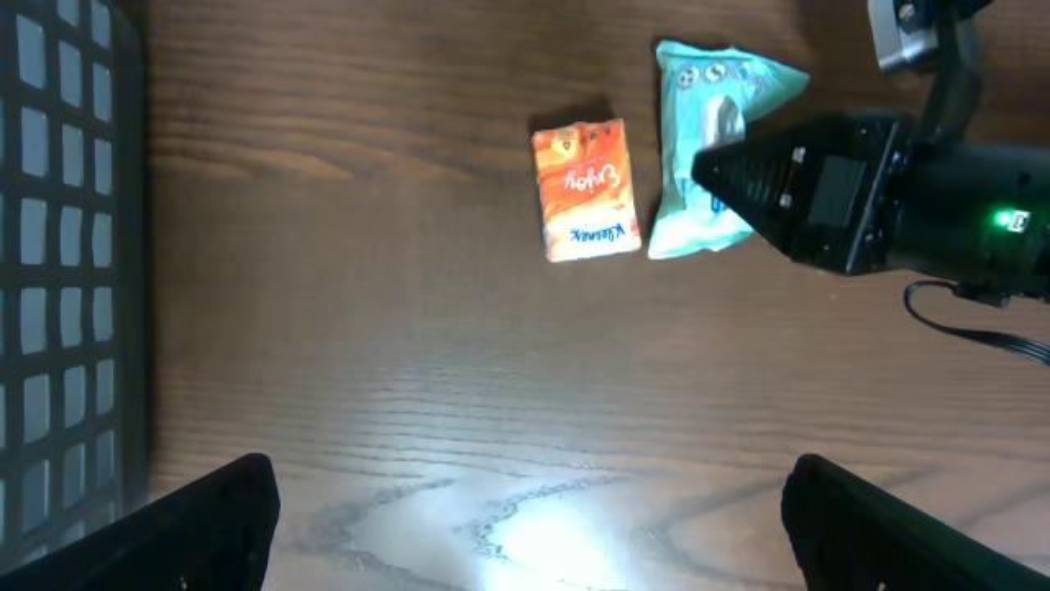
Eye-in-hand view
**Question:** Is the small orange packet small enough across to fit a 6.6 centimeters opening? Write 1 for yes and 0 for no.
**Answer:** 1

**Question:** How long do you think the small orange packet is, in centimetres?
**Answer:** 7.6 centimeters

